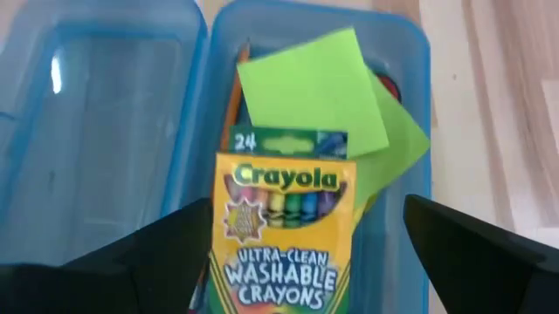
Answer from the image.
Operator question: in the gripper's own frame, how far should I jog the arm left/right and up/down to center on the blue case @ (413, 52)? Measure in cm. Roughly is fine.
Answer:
right: 7, then up: 6
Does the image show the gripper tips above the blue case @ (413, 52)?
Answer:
no
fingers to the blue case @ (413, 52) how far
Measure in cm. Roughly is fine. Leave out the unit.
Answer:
13
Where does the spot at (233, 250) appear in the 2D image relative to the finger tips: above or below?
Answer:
below
